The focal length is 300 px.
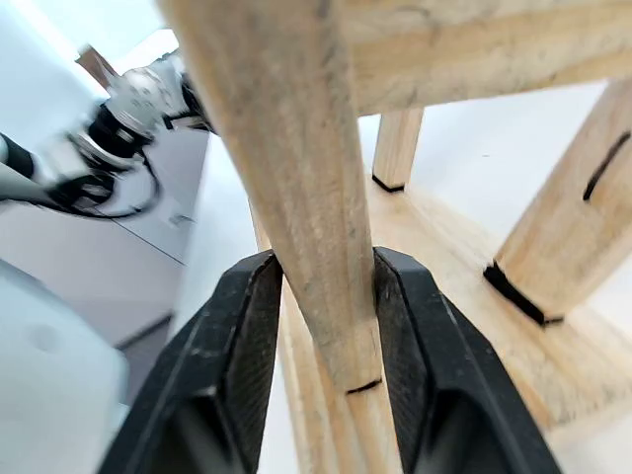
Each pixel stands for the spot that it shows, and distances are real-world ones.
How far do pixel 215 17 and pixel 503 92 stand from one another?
6.0 cm

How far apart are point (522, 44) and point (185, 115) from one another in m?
0.335

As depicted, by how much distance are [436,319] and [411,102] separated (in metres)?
0.046

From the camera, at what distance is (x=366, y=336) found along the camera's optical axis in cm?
10.6

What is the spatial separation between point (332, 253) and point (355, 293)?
19 mm

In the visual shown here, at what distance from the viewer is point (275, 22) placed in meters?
0.047

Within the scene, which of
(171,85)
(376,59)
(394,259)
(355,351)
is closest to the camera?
(376,59)

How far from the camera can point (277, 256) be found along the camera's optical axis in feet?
0.251

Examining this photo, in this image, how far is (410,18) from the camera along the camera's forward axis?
54 mm

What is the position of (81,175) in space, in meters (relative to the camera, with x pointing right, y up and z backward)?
(-0.265, 0.079, -0.331)

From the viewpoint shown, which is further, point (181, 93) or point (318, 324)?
point (181, 93)

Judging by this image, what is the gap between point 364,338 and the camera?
0.107 metres

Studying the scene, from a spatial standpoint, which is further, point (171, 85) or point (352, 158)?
point (171, 85)

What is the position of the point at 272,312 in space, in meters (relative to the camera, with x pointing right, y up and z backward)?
(-0.014, -0.019, -0.085)

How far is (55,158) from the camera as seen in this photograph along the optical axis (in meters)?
0.322

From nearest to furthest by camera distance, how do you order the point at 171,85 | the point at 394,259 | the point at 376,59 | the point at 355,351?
the point at 376,59 → the point at 394,259 → the point at 355,351 → the point at 171,85

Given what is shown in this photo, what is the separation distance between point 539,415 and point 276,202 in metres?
0.155

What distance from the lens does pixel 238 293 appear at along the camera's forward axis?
0.232 ft

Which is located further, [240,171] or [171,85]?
[171,85]

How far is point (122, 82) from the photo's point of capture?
304mm

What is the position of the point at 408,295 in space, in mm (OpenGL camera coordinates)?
(20, -11, -68)

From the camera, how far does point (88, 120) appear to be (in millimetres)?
321

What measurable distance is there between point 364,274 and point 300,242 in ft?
0.076
